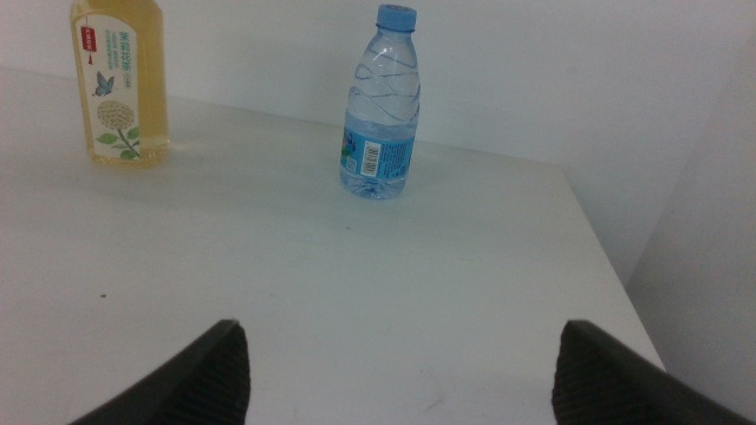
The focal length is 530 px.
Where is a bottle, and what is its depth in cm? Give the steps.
Location: (384, 92)
Edge pixels: (348, 95), (418, 108)
Apparent size = sqrt((418 - 348)^2 + (108 - 95)^2) = 71 px
True size ≈ 6.1 cm
Distance = focal length * true size / apparent size = 530 * 6.1 / 71 = 45.5 cm
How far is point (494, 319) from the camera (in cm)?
37.7
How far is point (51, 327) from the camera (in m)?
0.31
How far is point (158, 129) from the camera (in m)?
0.48
